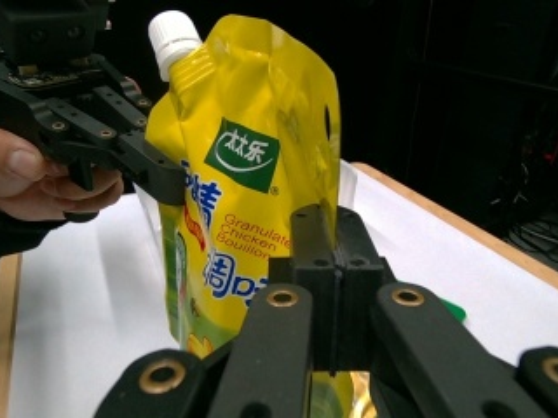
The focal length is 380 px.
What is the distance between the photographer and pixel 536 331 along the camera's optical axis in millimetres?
348

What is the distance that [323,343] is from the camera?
0.078m

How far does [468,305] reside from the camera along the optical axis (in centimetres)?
37.7

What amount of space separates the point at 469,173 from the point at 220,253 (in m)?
1.653

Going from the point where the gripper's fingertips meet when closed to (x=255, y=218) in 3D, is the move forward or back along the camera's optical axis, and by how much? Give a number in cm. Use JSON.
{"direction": "forward", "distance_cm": 3.0}

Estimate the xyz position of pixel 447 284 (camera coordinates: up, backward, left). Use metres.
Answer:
(-0.082, -0.404, -0.183)

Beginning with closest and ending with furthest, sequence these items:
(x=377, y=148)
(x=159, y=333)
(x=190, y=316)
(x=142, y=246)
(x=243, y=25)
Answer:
(x=243, y=25) < (x=190, y=316) < (x=159, y=333) < (x=142, y=246) < (x=377, y=148)

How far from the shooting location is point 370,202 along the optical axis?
0.563 meters

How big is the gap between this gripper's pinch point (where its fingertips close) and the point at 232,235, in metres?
0.046

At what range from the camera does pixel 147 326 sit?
34.4cm

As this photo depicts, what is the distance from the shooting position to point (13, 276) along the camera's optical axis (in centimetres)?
39.9

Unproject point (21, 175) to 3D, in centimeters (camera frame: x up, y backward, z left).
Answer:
(1.8, -20.3, 13.5)

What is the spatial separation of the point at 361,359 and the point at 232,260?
0.080m

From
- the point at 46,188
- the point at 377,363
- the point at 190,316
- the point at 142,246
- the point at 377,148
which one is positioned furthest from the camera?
the point at 377,148

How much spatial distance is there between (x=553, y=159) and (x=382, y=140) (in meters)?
0.918

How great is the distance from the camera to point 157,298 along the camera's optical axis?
1.233ft

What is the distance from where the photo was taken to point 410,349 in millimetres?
56

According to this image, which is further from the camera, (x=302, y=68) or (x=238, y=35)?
(x=238, y=35)

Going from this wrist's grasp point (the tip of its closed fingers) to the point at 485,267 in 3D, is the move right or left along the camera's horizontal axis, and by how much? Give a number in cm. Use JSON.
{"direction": "right", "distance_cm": 22.8}

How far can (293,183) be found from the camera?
0.431 ft

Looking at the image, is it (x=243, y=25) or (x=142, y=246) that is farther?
(x=142, y=246)

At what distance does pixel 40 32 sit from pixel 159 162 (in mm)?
92

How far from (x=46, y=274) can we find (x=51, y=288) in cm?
2.6

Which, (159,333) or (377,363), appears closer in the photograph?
(377,363)

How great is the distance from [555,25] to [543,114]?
0.501 m

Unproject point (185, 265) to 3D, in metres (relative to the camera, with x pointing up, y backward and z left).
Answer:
(-0.028, -0.188, 0.046)

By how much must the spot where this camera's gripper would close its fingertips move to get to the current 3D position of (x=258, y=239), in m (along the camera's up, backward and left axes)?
(-0.005, -0.033, 0.020)
